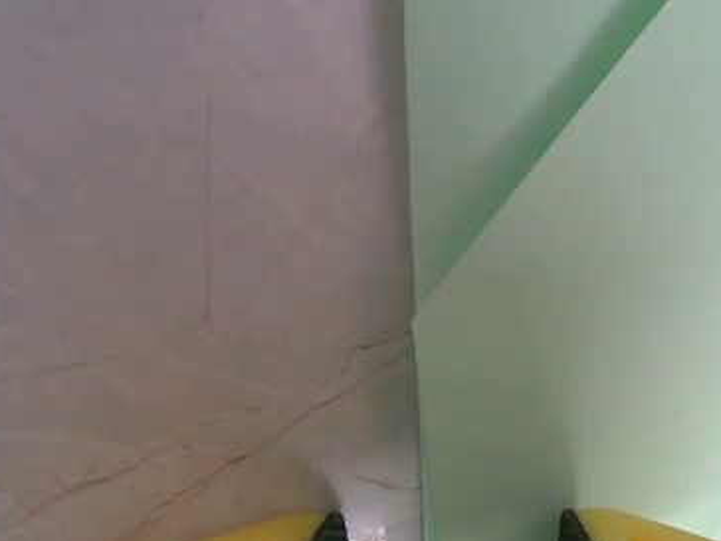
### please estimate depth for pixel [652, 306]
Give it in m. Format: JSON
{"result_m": 0.095}

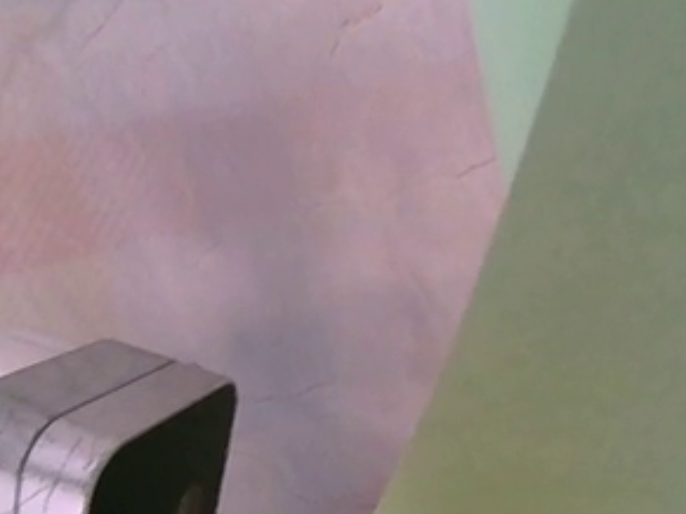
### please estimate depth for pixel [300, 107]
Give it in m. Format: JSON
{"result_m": 0.166}

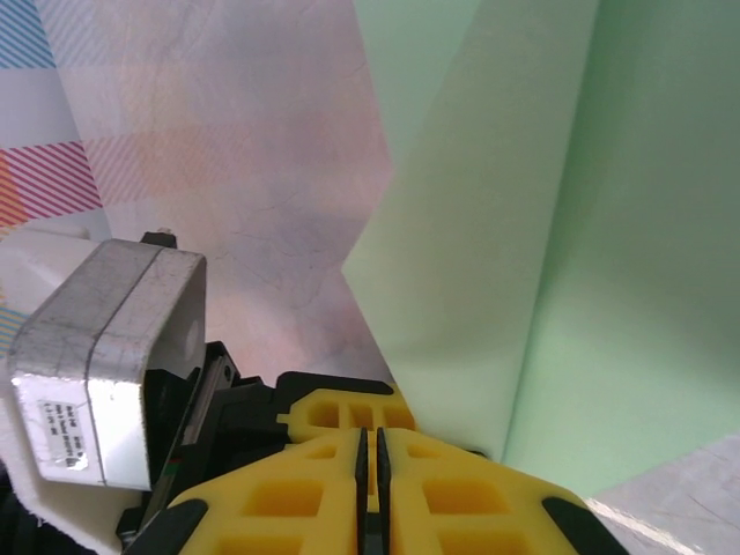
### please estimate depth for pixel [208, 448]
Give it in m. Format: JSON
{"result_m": 0.133}

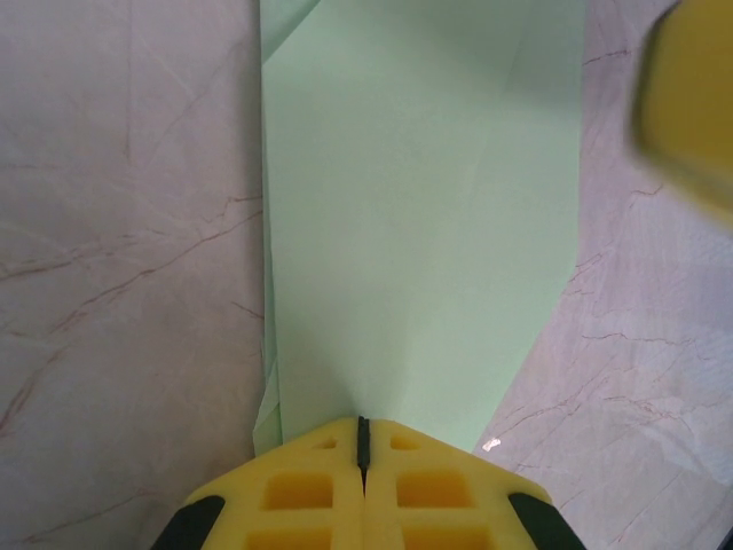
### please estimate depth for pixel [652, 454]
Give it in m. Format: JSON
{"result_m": 0.198}

